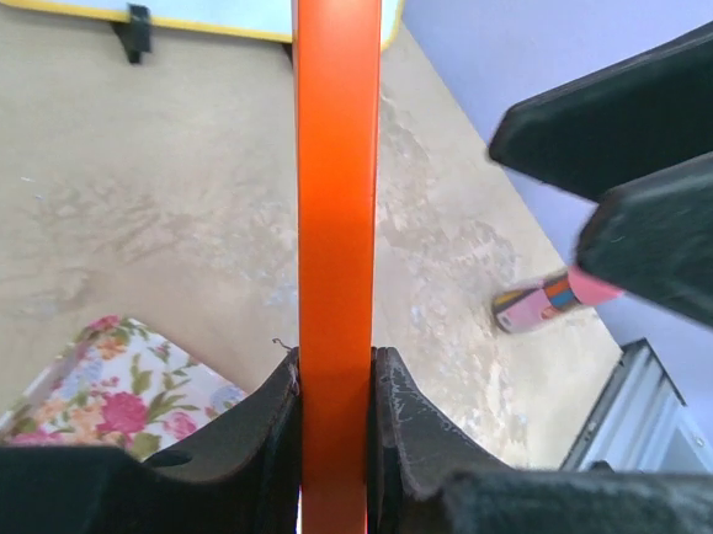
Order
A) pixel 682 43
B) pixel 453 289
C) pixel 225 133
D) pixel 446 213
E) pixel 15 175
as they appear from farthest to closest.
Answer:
pixel 446 213 > pixel 453 289 > pixel 225 133 > pixel 15 175 > pixel 682 43

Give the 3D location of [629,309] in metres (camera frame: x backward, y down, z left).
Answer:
(-0.634, 0.052, -0.336)

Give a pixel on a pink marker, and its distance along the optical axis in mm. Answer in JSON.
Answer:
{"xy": [544, 304], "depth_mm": 471}

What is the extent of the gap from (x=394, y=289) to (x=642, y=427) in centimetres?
35.1

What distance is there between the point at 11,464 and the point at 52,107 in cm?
38.7

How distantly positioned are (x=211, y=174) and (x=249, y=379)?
0.514ft

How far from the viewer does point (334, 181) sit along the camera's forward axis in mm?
108

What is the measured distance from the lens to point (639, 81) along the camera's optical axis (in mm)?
107

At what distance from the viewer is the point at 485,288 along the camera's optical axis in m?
0.528

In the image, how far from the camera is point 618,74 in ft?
0.351

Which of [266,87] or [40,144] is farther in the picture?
[266,87]

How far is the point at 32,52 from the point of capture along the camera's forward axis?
14.27 inches

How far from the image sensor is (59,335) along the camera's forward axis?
0.310 meters

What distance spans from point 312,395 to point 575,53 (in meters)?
0.554

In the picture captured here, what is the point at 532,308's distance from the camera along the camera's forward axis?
48.2cm

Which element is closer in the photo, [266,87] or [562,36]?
[266,87]

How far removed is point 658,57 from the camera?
106 millimetres

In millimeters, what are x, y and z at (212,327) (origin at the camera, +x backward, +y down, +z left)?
(-361, 41, 97)
